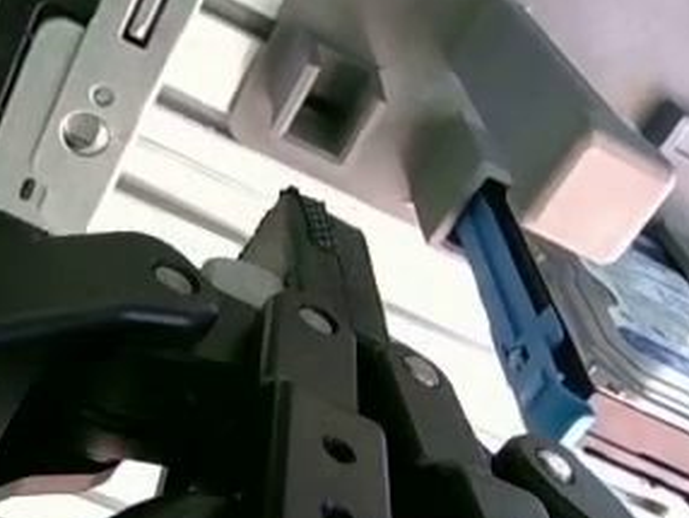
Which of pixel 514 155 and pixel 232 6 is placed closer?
pixel 514 155

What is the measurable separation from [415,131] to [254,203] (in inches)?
2.73

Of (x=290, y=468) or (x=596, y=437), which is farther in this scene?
(x=596, y=437)

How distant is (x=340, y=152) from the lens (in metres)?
0.331

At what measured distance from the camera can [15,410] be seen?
0.320ft

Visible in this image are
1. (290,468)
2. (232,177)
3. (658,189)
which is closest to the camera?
(290,468)

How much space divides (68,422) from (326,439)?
3.1cm

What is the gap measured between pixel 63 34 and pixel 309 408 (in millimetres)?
112

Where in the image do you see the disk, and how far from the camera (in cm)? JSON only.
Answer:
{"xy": [668, 331], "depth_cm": 30.4}

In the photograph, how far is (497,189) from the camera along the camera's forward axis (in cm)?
34.5

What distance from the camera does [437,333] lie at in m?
0.419

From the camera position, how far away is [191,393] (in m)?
0.108

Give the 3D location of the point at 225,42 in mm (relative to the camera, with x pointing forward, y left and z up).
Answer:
(353, 44, 79)

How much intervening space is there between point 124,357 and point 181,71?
0.876 ft

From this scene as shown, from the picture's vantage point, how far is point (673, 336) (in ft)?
0.991

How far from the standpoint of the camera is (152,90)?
0.185 metres

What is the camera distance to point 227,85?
1.181ft

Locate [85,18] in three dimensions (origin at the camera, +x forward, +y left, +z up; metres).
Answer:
(0.179, 0.049, 0.046)
